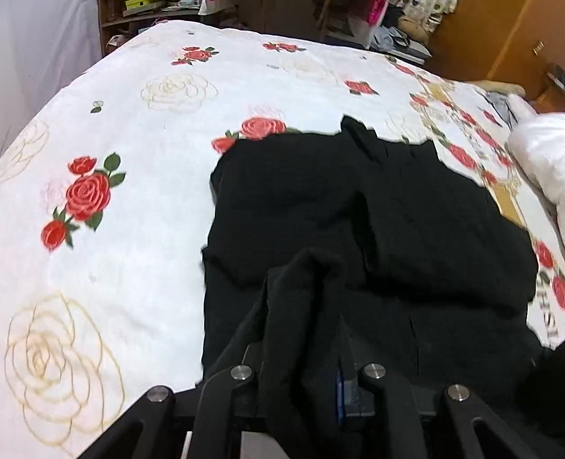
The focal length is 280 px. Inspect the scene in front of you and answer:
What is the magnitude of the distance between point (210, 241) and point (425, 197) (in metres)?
0.345

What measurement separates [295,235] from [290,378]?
9.78 inches

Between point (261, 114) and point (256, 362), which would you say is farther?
point (261, 114)

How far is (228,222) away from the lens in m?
0.307

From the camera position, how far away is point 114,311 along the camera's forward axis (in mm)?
273

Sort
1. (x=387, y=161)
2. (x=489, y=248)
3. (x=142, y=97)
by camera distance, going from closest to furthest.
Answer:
(x=489, y=248) < (x=387, y=161) < (x=142, y=97)

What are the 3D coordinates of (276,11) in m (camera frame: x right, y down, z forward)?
(-0.068, -1.285, 1.248)

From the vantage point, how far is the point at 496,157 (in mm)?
681

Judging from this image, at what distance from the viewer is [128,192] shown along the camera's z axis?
1.216 feet

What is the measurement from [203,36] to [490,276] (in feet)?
3.692

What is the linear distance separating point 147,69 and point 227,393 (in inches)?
31.57

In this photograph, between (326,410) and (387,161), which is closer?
(326,410)

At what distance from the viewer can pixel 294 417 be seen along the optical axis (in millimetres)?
71

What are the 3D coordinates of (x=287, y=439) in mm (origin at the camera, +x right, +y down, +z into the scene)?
(0, 64, 67)

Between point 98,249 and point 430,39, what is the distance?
7.226ft

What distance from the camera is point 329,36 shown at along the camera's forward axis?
4.241 ft

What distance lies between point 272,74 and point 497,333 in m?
0.773

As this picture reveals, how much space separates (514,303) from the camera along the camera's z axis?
0.314m

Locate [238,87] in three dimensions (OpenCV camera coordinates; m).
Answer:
(-0.112, -0.345, 0.602)

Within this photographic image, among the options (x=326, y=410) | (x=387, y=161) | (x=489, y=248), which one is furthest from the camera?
(x=387, y=161)

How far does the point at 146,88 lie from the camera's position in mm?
540

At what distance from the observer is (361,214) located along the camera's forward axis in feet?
1.096

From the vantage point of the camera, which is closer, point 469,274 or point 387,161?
point 469,274
